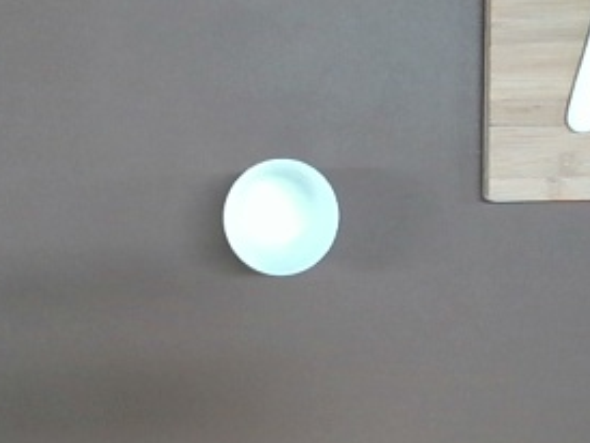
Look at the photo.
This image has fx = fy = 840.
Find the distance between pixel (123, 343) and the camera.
About 0.639 m.
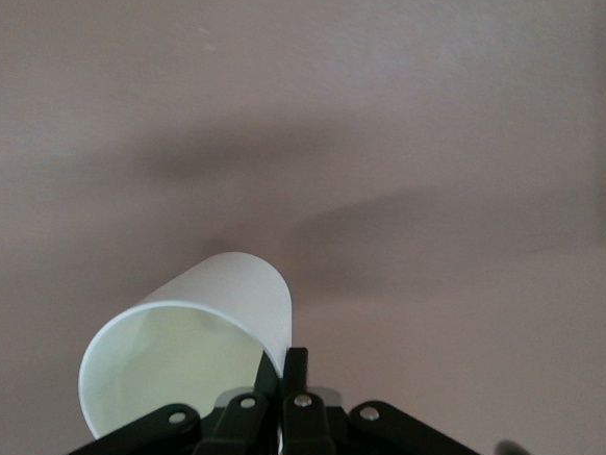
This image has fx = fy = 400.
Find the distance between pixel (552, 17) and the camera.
About 0.222 m.
